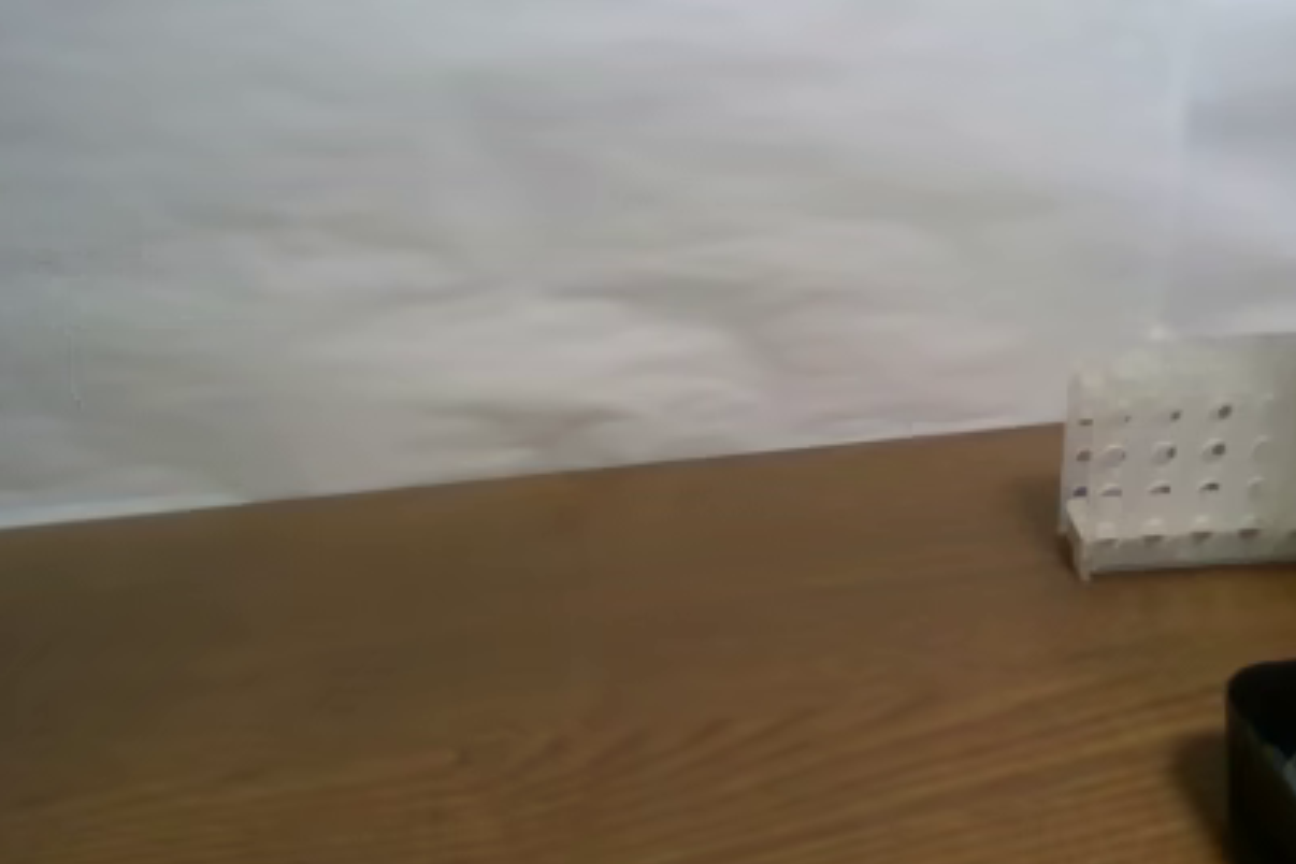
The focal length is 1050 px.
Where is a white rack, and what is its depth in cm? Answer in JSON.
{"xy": [1265, 446], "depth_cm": 46.2}
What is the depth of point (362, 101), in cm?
52.4
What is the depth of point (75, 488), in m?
0.613
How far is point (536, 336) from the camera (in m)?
0.595
